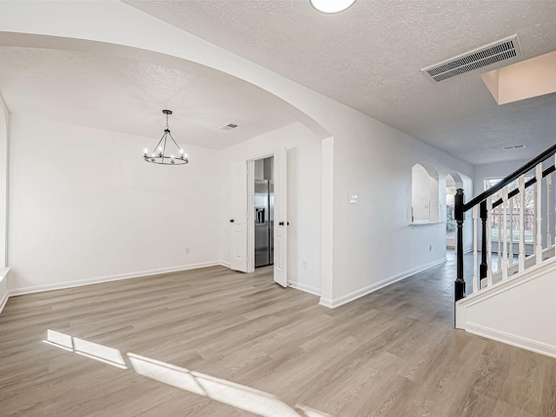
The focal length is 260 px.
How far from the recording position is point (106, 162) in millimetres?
4601

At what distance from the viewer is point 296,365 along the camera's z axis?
83.0 inches

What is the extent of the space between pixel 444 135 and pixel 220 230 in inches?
193

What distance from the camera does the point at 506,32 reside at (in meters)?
2.08

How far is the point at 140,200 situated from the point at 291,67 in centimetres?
385

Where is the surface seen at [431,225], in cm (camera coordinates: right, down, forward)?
(331, 36, 568)

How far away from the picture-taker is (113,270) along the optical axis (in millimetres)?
4626

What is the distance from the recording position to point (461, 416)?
160 cm

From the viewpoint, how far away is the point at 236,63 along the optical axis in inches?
92.9

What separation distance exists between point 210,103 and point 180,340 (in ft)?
9.21

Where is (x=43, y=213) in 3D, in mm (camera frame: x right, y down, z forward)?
(-3658, 77, 4026)

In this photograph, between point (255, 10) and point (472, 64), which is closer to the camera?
point (255, 10)

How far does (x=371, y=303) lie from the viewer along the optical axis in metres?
3.52

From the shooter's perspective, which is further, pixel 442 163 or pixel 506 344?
pixel 442 163

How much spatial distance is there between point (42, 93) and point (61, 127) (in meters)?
1.21

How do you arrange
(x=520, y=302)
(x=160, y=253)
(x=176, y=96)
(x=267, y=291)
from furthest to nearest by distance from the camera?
1. (x=160, y=253)
2. (x=267, y=291)
3. (x=176, y=96)
4. (x=520, y=302)

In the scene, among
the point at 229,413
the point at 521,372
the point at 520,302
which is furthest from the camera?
the point at 520,302

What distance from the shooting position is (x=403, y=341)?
2.52 meters

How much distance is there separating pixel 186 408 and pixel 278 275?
110 inches

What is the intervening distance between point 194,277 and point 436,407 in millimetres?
4042

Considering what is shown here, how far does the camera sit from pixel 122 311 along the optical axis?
3234 mm

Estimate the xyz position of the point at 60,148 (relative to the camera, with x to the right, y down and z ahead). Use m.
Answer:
(-3.52, -0.96, 4.17)

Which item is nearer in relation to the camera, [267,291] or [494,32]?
[494,32]
